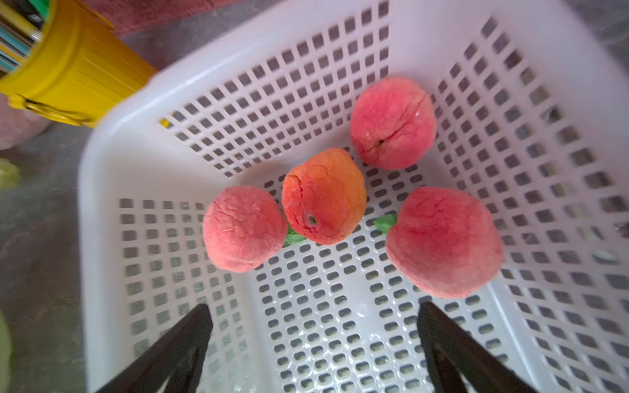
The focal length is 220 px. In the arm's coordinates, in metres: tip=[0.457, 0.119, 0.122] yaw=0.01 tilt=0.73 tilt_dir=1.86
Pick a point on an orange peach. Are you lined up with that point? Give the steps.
Orange peach: pixel (324, 194)
Going straight down, the gripper lands at: (340, 283)
Error right in the image: about -0.001 m
Error up in the image: about 0.060 m
Image right, in the arm's axes = (cos(yaw), sin(yaw)) = (cos(0.01), sin(0.01)) = (1.000, 0.010)
Image up, in the arm's axes = (-sin(yaw), cos(yaw)) = (-0.010, 1.000)
Move = error right * image right + error up * image up = -0.001 * (1.000, 0.010) + 0.060 * (-0.010, 1.000) = (-0.002, 0.060) m
Target = tip + move = (0.457, 0.119) + (-0.002, 0.060) = (0.455, 0.179) m
Distance to move = sqrt((-0.002)^2 + 0.060^2) = 0.060 m
Lined up (within 0.02 m)? 0.060 >= 0.02, so no
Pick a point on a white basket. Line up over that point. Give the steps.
White basket: pixel (313, 318)
Going straight down, the gripper lands at: (340, 283)
Error right in the image: about -0.024 m
Error up in the image: about -0.028 m
Image right, in the arm's axes = (cos(yaw), sin(yaw)) = (cos(0.01), sin(0.01)) = (1.000, 0.010)
Image up, in the arm's axes = (-sin(yaw), cos(yaw)) = (-0.010, 1.000)
Move = error right * image right + error up * image up = -0.024 * (1.000, 0.010) + (-0.028) * (-0.010, 1.000) = (-0.024, -0.028) m
Target = tip + move = (0.457, 0.119) + (-0.024, -0.028) = (0.433, 0.091) m
Distance to move = sqrt((-0.024)^2 + (-0.028)^2) = 0.037 m
Lined up to begin with (within 0.02 m)? 0.037 >= 0.02, so no
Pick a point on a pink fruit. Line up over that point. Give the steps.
Pink fruit: pixel (394, 123)
Going straight down, the gripper lands at: (340, 283)
Error right in the image: about 0.045 m
Error up in the image: about 0.104 m
Image right, in the arm's axes = (cos(yaw), sin(yaw)) = (cos(0.01), sin(0.01)) = (1.000, 0.010)
Image up, in the arm's axes = (-sin(yaw), cos(yaw)) = (-0.010, 1.000)
Move = error right * image right + error up * image up = 0.045 * (1.000, 0.010) + 0.104 * (-0.010, 1.000) = (0.044, 0.104) m
Target = tip + move = (0.457, 0.119) + (0.044, 0.104) = (0.501, 0.223) m
Distance to move = sqrt(0.044^2 + 0.104^2) = 0.113 m
Lined up to begin with (within 0.02 m)? 0.113 >= 0.02, so no
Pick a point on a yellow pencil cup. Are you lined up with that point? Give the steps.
Yellow pencil cup: pixel (79, 71)
Going straight down, the gripper lands at: (340, 283)
Error right in the image: about -0.206 m
Error up in the image: about 0.162 m
Image right, in the arm's axes = (cos(yaw), sin(yaw)) = (cos(0.01), sin(0.01)) = (1.000, 0.010)
Image up, in the arm's axes = (-sin(yaw), cos(yaw)) = (-0.010, 1.000)
Move = error right * image right + error up * image up = -0.206 * (1.000, 0.010) + 0.162 * (-0.010, 1.000) = (-0.208, 0.160) m
Target = tip + move = (0.457, 0.119) + (-0.208, 0.160) = (0.249, 0.279) m
Distance to move = sqrt((-0.208)^2 + 0.160^2) = 0.262 m
Lined up (within 0.02 m)? 0.262 >= 0.02, so no
